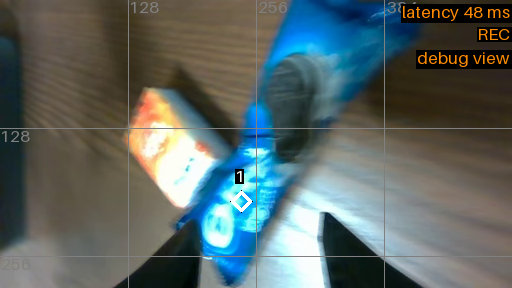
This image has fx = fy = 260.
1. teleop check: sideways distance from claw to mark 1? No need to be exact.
Left 7 mm.
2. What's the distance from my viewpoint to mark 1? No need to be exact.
Around 141 mm.
